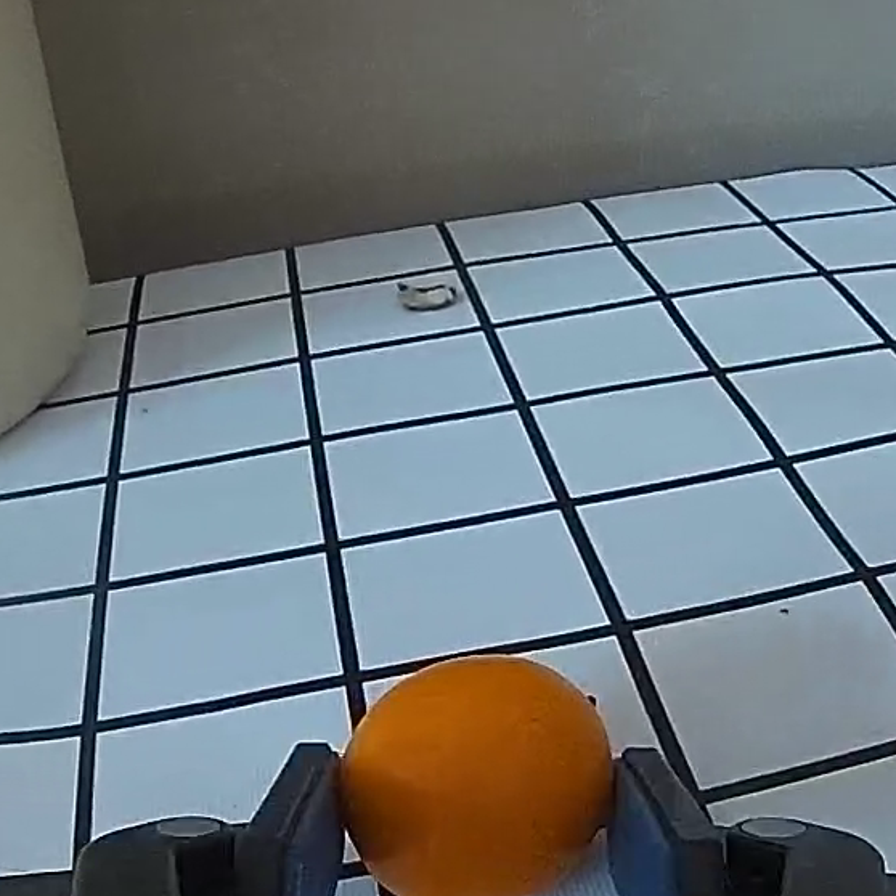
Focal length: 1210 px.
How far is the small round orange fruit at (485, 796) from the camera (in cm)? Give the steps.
Actual size ≈ 3.1 cm
Edges: (422, 669), (534, 893)
Size in pixels = sqrt((534 - 422)^2 + (893 - 669)^2) = 250 px
Distance = focal length * actual size / size in pixels = 1210 * 3.1 / 250 = 15.0 cm
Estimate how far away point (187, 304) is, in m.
0.338
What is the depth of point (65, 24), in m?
0.337
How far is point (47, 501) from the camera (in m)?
0.261
